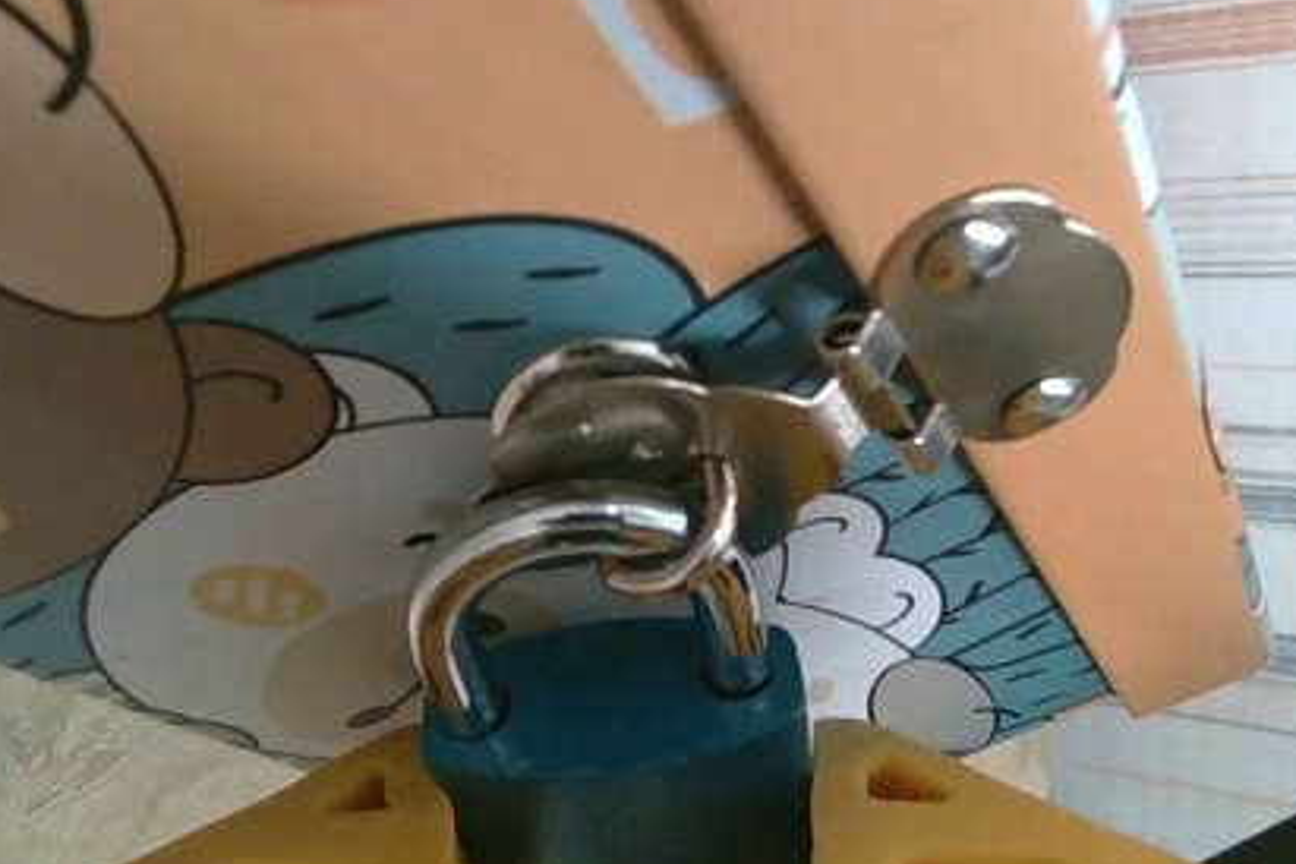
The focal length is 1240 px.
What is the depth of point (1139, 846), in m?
0.071
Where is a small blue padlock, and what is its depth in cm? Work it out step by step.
Pixel: (619, 761)
Opposite edges: (424, 731), (801, 691)
Apparent size = sqrt((801 - 424)**2 + (731 - 691)**2) = 379 px
Real size ~ 2.5 cm
Distance = focal length * real size / apparent size = 1240 * 2.5 / 379 = 8.2 cm
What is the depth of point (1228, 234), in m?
0.595
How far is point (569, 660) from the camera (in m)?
0.085
